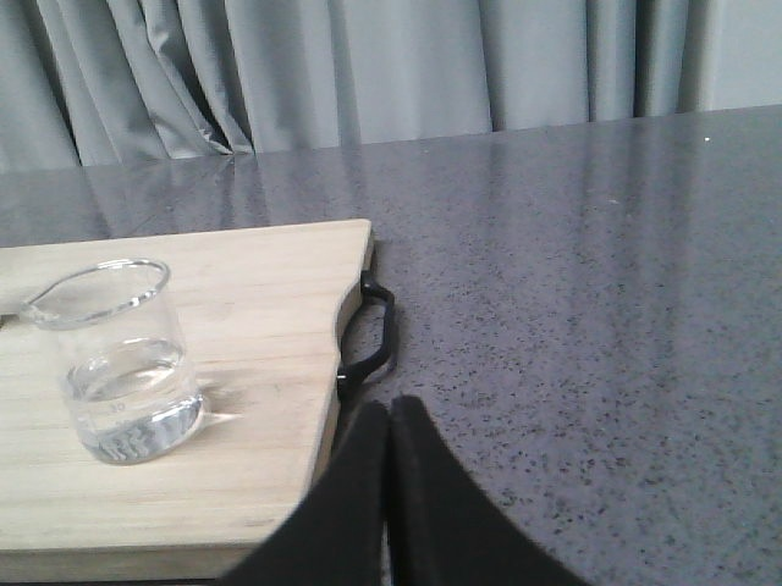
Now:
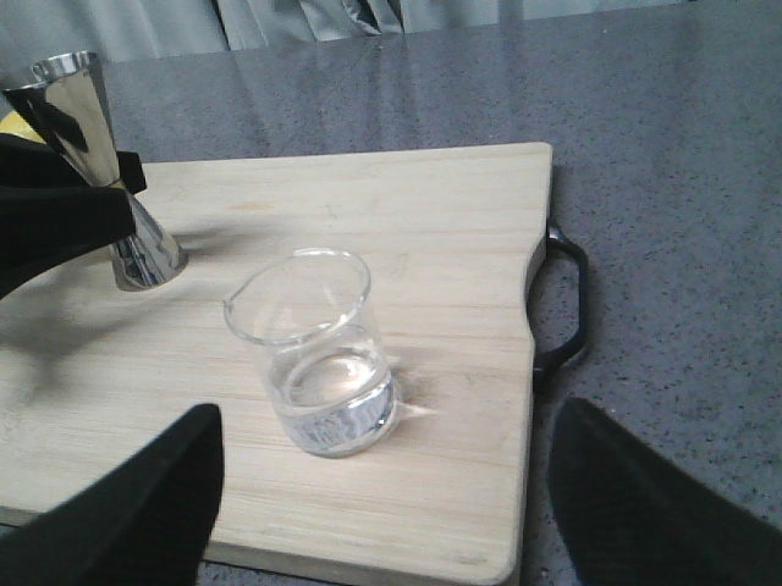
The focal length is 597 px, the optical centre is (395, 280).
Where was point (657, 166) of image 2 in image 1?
[460, 238]
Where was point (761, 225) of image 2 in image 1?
[536, 272]
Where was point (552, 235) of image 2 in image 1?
[367, 284]
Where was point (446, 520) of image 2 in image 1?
[239, 496]
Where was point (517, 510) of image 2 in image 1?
[307, 479]
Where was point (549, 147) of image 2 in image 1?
[368, 222]
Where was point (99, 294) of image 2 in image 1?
out of view
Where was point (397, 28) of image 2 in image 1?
[248, 149]
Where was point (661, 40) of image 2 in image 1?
[469, 156]
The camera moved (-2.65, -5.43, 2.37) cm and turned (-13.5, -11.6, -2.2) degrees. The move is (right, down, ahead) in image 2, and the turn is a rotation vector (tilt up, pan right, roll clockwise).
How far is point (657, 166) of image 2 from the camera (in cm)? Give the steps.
Match in image 1: (460, 238)
Lens distortion: small
With the camera's turn undone = (460, 238) rotated by (13.5, 11.6, 2.2) degrees = (598, 91)
Disparity in y = 91 - 166 = -75 px
Pixels from centre = 91 - 280 = -189 px
Depth = (focal length * move down - pixels from centre * move ahead) / disparity = (597 * (-5.43) - (-189) * 2.37) / (-75) = (-3241.71 - (-447.93)) / (-75) = -2793.78 / (-75) = 37.3 cm
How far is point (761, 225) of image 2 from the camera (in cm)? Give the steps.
Match in image 1: (536, 272)
Lens distortion: small
With the camera's turn undone = (536, 272) rotated by (13.5, 11.6, 2.2) degrees = (683, 130)
Disparity in y = 130 - 225 = -95 px
Pixels from centre = 130 - 280 = -150 px
Depth = (focal length * move down - pixels from centre * move ahead) / disparity = (597 * (-5.43) - (-150) * 2.37) / (-95) = (-3241.71 - (-355.5)) / (-95) = -2886.21 / (-95) = 30.4 cm
